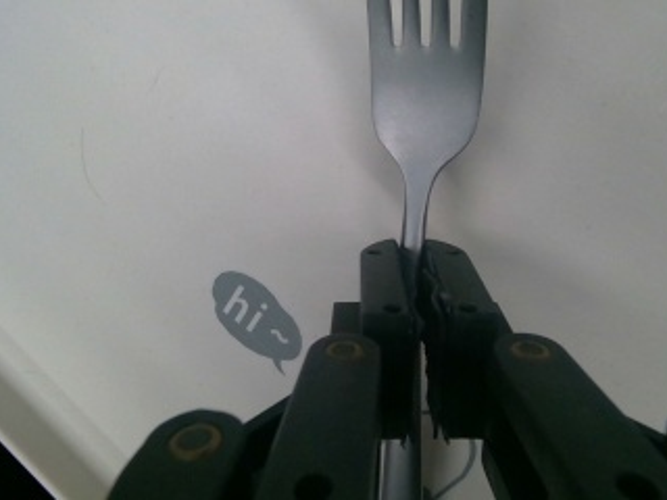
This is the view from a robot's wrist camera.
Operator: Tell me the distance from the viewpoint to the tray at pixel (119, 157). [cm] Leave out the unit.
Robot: 14.2
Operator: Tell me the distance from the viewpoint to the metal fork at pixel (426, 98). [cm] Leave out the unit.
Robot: 8.8
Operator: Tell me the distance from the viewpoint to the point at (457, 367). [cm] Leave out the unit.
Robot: 7.4
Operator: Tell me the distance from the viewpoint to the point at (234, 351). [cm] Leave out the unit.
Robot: 14.0
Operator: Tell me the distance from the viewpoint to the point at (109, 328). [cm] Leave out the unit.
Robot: 15.1
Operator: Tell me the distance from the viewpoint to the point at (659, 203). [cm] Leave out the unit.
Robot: 10.3
